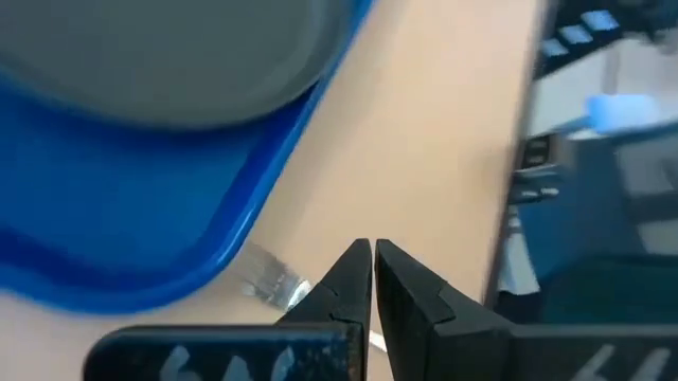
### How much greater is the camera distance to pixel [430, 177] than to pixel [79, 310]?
~17.2 centimeters.

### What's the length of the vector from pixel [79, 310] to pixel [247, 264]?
~10.2 centimeters.

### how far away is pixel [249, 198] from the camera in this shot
~23.5 centimeters.

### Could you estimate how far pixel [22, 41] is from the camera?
~18.7 centimeters.

